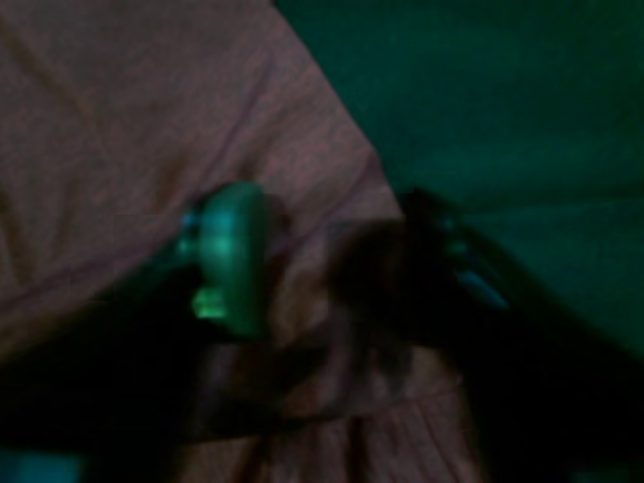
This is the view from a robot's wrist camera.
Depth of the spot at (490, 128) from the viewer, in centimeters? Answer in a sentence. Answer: The range from the camera to the spot at (490, 128) is 13.1 cm.
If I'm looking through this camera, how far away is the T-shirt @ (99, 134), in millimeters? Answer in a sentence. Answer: Along the camera's viewing axis, the T-shirt @ (99, 134) is 126 mm out.
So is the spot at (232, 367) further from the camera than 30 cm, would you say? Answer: No
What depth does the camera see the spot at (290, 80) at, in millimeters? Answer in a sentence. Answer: Seen from the camera, the spot at (290, 80) lies at a depth of 128 mm.
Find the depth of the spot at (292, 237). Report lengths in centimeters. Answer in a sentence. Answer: The spot at (292, 237) is at a depth of 12.1 cm.
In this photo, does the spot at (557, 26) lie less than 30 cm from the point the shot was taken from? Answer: Yes
